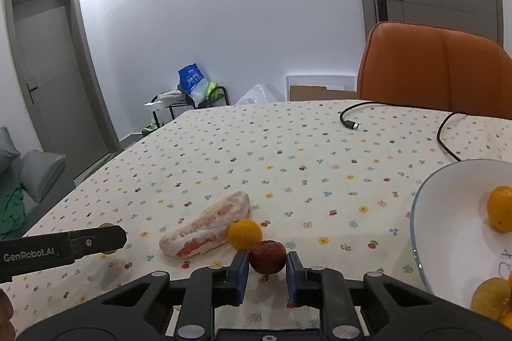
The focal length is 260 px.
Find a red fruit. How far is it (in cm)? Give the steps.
Pixel: (268, 255)
Endpoints: (267, 240), (267, 274)
Span in the image = 274 - 240 = 34 px
Real span ≈ 1.8 cm
Depth = focal length * real span / span in the image = 260 * 1.8 / 34 = 13.8 cm
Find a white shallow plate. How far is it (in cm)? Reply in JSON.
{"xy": [458, 250], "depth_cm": 15.2}
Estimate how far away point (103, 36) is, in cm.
188.2
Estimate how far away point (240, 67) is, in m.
1.686
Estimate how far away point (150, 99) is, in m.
2.159
